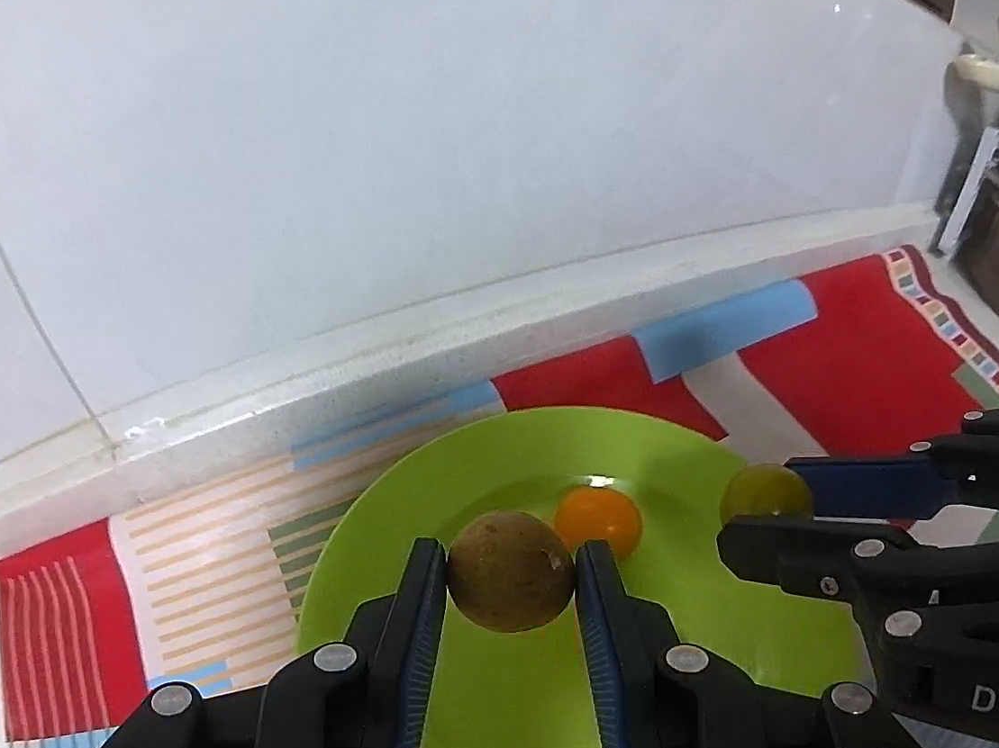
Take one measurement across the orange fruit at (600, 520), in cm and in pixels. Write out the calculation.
Physical span ≈ 3.6 cm
Endpoints: (554, 511), (642, 528)
Apparent span = √((642 − 554)² + (528 − 511)²) = 90 px
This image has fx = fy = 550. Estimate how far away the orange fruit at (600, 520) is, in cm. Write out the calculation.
Distance from the camera = focal length × physical span ÷ apparent span = 550 × 3.6 ÷ 90 = 22.0 cm
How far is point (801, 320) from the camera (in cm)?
33.4
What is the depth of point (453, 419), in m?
0.261
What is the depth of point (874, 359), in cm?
32.0
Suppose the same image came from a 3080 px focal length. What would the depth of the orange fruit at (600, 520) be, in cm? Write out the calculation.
Distance from the camera = focal length × physical span ÷ apparent span = 3080 × 3.6 ÷ 90 = 123.2 cm
